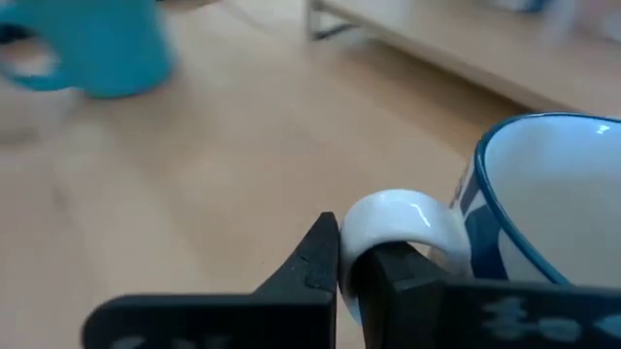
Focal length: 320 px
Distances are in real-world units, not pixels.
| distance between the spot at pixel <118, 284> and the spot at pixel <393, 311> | 16.8 centimeters |
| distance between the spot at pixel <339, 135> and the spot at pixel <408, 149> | 5.4 centimeters |
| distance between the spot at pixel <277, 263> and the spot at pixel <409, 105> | 18.1 centimeters |
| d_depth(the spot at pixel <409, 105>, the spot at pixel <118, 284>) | 10.4 centimeters |
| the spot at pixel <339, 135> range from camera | 25.1 centimeters |
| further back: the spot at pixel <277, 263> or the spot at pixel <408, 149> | the spot at pixel <408, 149> |
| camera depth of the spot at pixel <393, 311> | 6.1 centimeters |
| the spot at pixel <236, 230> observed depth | 19.4 centimeters |
